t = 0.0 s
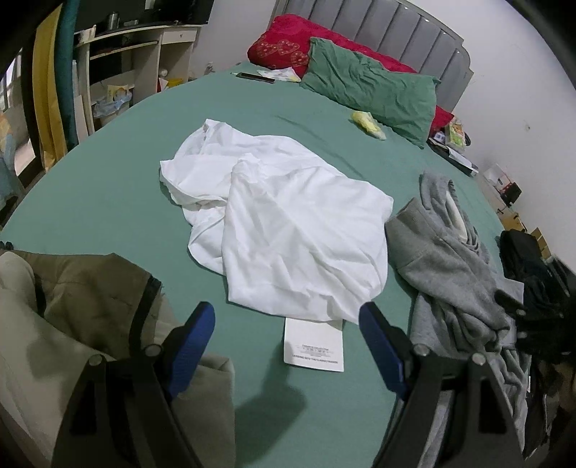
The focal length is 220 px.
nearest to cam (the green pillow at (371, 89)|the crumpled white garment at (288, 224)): The crumpled white garment.
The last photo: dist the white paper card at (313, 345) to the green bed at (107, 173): 36 centimetres.
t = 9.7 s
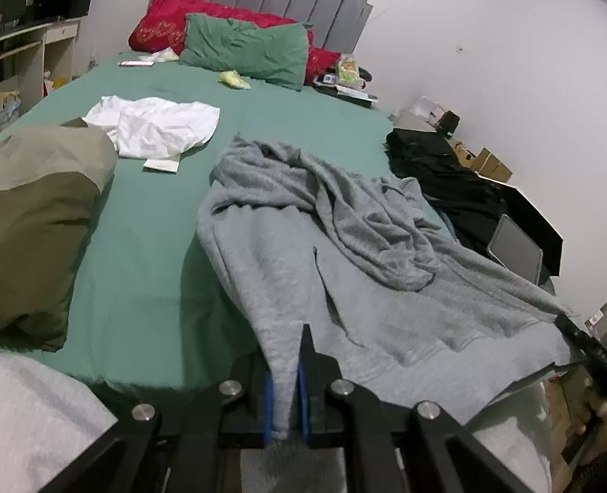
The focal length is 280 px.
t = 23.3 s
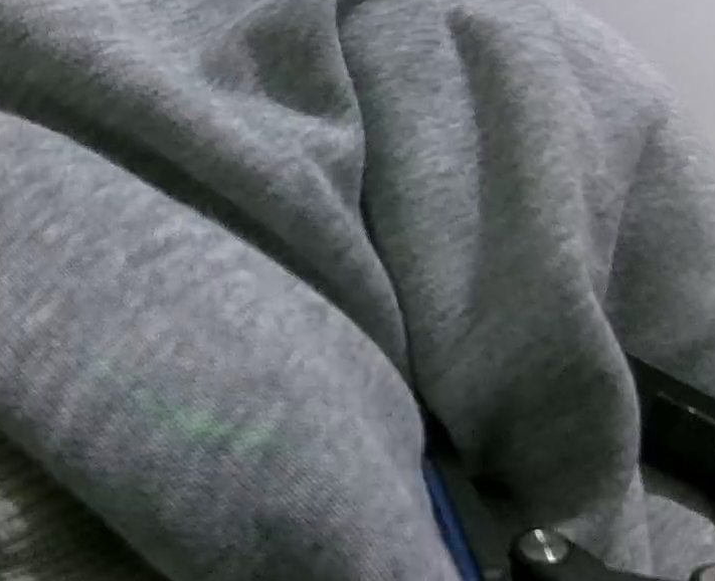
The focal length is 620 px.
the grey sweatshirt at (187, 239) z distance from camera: 8 centimetres.
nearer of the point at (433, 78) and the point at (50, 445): The point at (50, 445).
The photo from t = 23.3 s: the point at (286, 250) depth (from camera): 9 centimetres.
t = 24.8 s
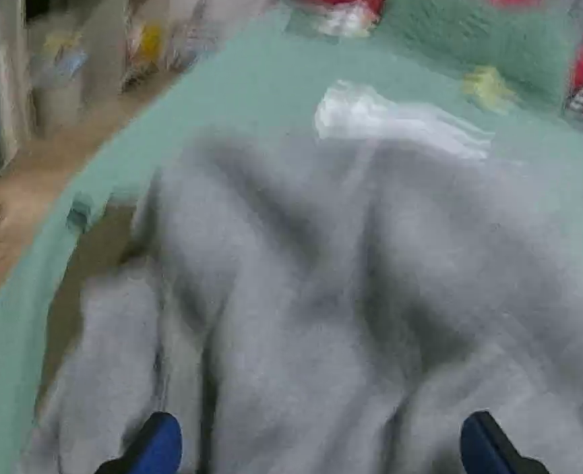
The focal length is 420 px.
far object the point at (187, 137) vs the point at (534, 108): The point at (534, 108).
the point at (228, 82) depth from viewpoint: 62 centimetres.
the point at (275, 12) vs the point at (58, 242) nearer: The point at (58, 242).
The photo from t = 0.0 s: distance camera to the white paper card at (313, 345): 19 centimetres.
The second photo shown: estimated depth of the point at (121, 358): 22 centimetres.
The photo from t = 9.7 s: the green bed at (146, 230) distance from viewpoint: 33 centimetres.
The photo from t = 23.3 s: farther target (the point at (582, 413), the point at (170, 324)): The point at (582, 413).
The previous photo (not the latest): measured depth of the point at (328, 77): 10 centimetres.
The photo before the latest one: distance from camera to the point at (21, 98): 8 centimetres.
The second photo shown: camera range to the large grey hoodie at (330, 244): 21 centimetres.
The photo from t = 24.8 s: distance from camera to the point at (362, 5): 121 centimetres.
